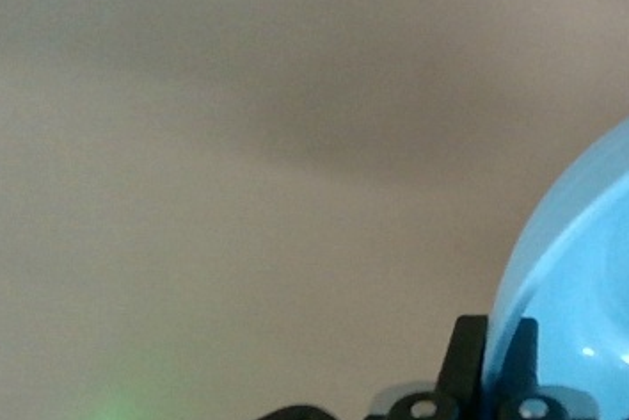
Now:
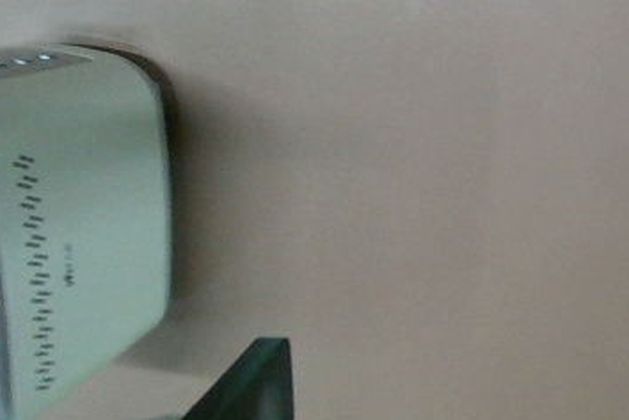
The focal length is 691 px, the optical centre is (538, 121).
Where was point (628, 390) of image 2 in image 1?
[200, 225]
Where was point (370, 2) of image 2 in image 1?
out of view
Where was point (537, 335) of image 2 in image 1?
[52, 135]
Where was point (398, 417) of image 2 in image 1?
out of view
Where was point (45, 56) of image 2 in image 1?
out of view
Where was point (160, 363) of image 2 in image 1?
out of view
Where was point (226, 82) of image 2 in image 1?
out of view
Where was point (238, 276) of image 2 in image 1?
out of view
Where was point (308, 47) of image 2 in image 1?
out of view
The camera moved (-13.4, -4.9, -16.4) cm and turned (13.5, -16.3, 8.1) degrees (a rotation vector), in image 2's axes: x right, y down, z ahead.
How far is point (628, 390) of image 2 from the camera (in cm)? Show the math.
In image 1: (200, 225)
Lens distortion: small
Without the rotation = (200, 225) rotated by (-13.5, 16.3, -8.1) degrees = (433, 417)
Shift in x = 433 - 628 = -195 px
Pixels from centre = 433 - 538 = -105 px
Depth = (focal length * move right - pixels from centre * move ahead) / shift = (691 * (-13.4) - (-105) * (-16.4)) / (-195) = (-9259.4 - 1722) / (-195) = -10981.4 / (-195) = 56.3 cm
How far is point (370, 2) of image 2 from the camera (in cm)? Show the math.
In image 1: out of view, so can't triangulate
Depth by eye ≈ 51.5 cm
